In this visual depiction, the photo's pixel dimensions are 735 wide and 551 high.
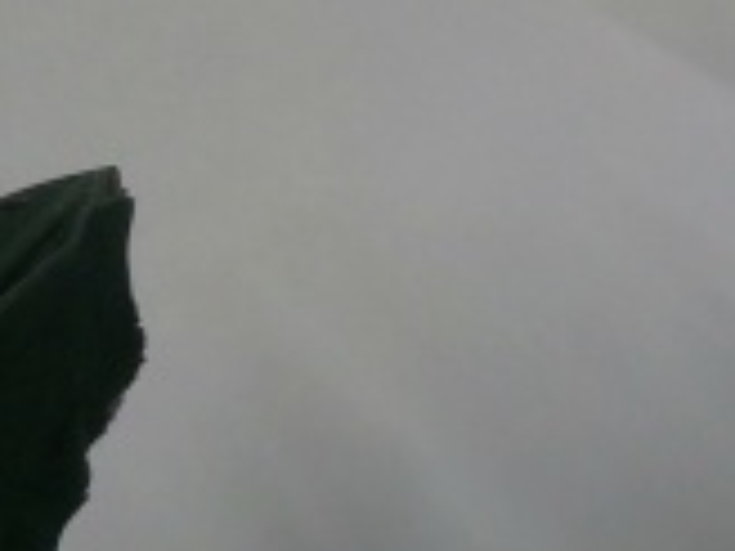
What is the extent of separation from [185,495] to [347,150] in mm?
83

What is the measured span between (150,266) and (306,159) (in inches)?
1.62

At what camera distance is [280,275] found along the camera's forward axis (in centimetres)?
19.5

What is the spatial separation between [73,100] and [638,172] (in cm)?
13.2

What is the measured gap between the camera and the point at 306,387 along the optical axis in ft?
0.586

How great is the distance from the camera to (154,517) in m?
0.167

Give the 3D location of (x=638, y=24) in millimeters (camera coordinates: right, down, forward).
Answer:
(68, -63, 235)

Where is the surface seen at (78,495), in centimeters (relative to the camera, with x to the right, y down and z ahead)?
(-2.4, 1.8, 8.6)

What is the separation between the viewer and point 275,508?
0.166 m

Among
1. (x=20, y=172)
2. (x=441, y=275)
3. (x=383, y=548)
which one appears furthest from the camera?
(x=20, y=172)

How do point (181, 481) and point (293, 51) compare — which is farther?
point (293, 51)

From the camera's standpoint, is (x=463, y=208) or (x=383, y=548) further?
(x=463, y=208)

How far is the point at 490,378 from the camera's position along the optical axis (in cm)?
17.6

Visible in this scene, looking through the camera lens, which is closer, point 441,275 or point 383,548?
point 383,548

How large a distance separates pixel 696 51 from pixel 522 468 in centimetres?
11.9

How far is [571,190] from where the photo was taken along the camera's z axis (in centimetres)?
20.2

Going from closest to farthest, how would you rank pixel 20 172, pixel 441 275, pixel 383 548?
pixel 383 548
pixel 441 275
pixel 20 172

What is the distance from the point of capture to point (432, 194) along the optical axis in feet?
0.673

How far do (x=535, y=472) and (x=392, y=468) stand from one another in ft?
0.078

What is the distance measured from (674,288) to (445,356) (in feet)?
0.151

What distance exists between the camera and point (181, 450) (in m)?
0.174

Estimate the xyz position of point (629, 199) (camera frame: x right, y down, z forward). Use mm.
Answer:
(55, -16, 200)

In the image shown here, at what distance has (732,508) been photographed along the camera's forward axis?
158 mm
